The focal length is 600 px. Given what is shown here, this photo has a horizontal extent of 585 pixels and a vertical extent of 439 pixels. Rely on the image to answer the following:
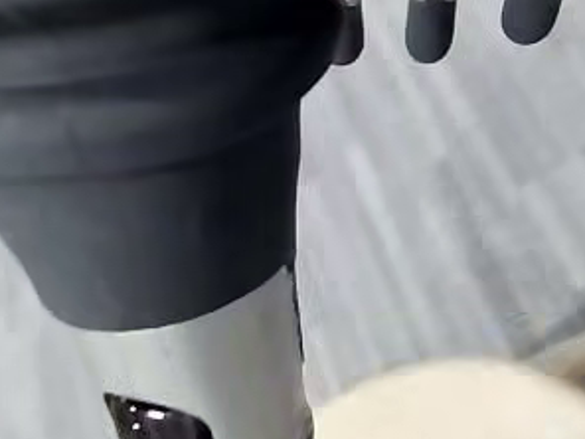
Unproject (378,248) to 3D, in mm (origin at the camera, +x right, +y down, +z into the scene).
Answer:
(118, 38, 791)

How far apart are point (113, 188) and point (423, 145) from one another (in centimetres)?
71.8

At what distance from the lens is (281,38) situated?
55 millimetres

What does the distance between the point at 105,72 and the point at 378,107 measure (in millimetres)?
772

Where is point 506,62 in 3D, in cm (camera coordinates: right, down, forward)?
(25.0, -18.2, 66.1)

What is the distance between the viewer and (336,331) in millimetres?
839

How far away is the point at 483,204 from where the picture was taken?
680 millimetres

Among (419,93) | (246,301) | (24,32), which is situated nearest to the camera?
(24,32)

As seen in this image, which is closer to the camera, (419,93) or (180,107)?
(180,107)

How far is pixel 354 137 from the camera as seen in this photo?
0.825m

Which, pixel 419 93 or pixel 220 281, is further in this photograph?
pixel 419 93

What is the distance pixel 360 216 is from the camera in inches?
32.10

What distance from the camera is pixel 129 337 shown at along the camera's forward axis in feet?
0.226

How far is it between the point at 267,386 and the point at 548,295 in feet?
1.999

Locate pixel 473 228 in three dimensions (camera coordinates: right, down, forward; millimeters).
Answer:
(216, 10, 689)

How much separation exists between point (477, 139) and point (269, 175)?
0.667 metres

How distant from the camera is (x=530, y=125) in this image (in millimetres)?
638

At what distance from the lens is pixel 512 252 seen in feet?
2.133

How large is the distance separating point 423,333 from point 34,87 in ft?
2.380

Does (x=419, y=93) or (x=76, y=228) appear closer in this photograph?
(x=76, y=228)

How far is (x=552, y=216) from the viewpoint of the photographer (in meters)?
0.616

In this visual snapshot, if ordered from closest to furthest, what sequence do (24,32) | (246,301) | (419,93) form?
(24,32)
(246,301)
(419,93)
